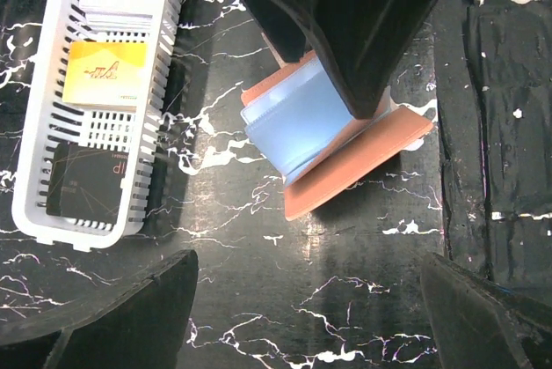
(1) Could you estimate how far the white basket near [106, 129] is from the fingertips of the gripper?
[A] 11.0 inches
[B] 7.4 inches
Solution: [A]
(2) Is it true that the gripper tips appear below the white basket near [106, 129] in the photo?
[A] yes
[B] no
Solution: [A]
